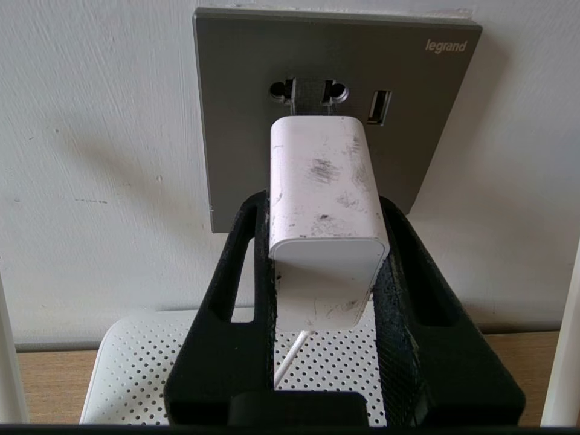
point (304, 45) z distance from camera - 12.0 centimeters
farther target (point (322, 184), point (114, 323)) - point (114, 323)
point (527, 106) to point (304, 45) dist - 9.1 centimeters
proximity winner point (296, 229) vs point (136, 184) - point (296, 229)
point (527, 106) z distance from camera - 15.0 centimeters
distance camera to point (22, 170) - 15.1 centimeters
